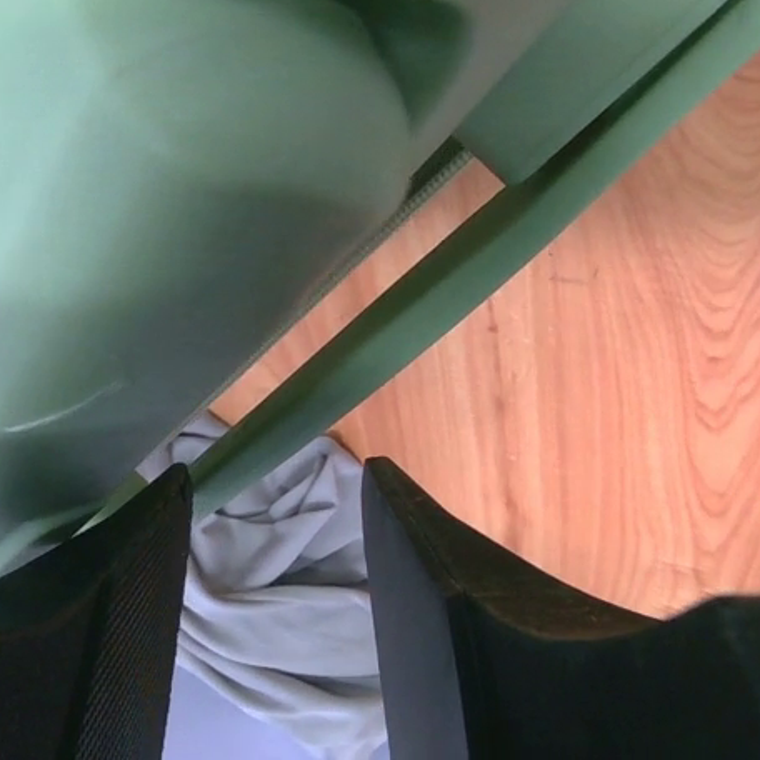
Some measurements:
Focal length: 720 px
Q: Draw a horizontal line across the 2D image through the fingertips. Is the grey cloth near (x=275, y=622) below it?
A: yes
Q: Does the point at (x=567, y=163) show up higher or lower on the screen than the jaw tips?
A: higher
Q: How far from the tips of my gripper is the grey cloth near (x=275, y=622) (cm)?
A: around 25.6 cm
